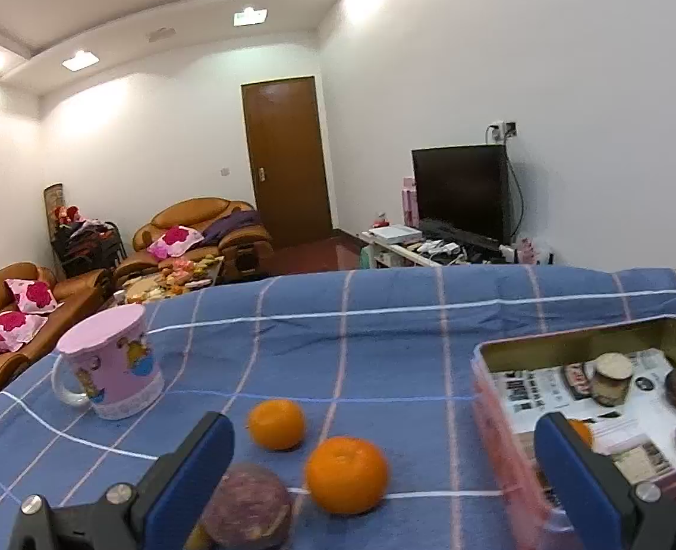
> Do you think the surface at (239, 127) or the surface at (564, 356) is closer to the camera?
The surface at (564, 356).
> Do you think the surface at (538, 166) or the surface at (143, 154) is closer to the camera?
The surface at (538, 166).
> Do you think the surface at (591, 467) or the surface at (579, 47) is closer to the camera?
The surface at (591, 467).
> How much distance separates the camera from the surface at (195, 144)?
3.88 meters.
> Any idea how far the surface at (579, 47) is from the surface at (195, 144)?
3.94 meters.
